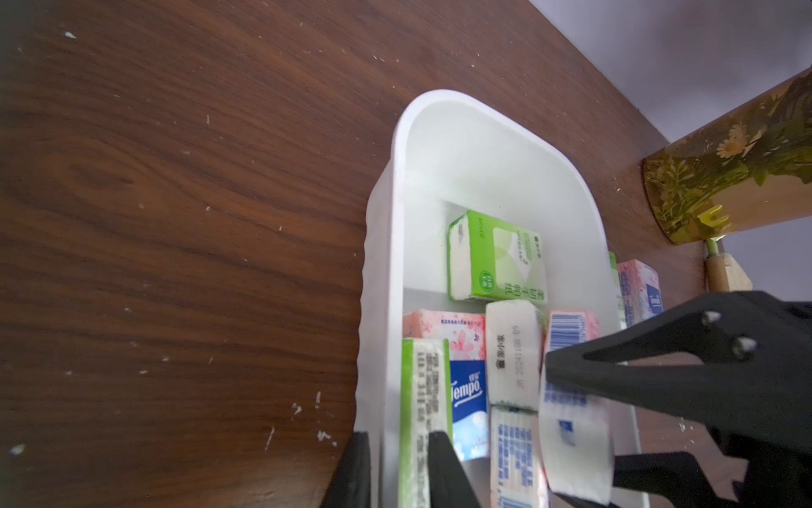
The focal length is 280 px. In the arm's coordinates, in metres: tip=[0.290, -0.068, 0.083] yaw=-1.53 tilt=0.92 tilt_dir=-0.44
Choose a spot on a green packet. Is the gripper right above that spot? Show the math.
Green packet: pixel (495, 251)
Where the gripper would land: (401, 435)
Offset right in the picture ≈ 0.083 m
Offset up in the picture ≈ 0.088 m
Picture right, in the arm's axes = (cos(yaw), sin(yaw)) = (cos(-1.53), sin(-1.53)) = (0.041, -0.999)
Picture up, in the arm's axes = (-sin(yaw), cos(yaw)) = (0.999, 0.041)
Move = offset right × picture right + offset up × picture up = 0.083 × (0.041, -0.999) + 0.088 × (0.999, 0.041) = (0.091, -0.079) m
New position = tip + move = (0.290, -0.068) + (0.091, -0.079) = (0.381, -0.147) m
Length of the move = √(0.091² + (-0.079)²) = 0.121 m
Lined up (within 0.02 m)? 0.121 ≥ 0.02, so no
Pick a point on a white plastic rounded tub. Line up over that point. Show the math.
White plastic rounded tub: pixel (466, 159)
Where the gripper would land: (401, 435)
Offset right in the picture ≈ 0.058 m
Offset up in the picture ≈ 0.140 m
Picture right, in the arm's axes = (cos(yaw), sin(yaw)) = (cos(-1.53), sin(-1.53)) = (0.041, -0.999)
Picture up, in the arm's axes = (-sin(yaw), cos(yaw)) = (0.999, 0.041)
Move = offset right × picture right + offset up × picture up = 0.058 × (0.041, -0.999) + 0.140 × (0.999, 0.041) = (0.142, -0.052) m
New position = tip + move = (0.290, -0.068) + (0.142, -0.052) = (0.432, -0.120) m
Length of the move = √(0.142² + (-0.052)²) = 0.151 m
Already lined up (within 0.02 m)? 0.151 ≥ 0.02, so no
